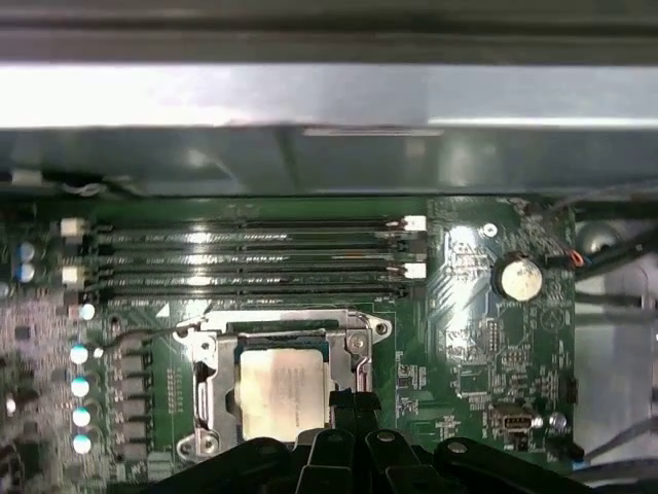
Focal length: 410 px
Query: Depth ordering question: point (294, 361) in front of point (67, 170) relative to the camera? True or false?
Result: false
Query: how far between point (607, 271) and point (67, 170)
[cm]
Result: 25.4 centimetres
Query: Distance to point (376, 361) exceeds distance to point (200, 173) by how much (cm)?
Result: 5.6 centimetres
Query: So how far away from us is point (607, 271) in this picture (cm)?
Result: 21.3 centimetres
Query: How far off is point (470, 272) from whoever took this picture (cm)?
Result: 19.9 centimetres
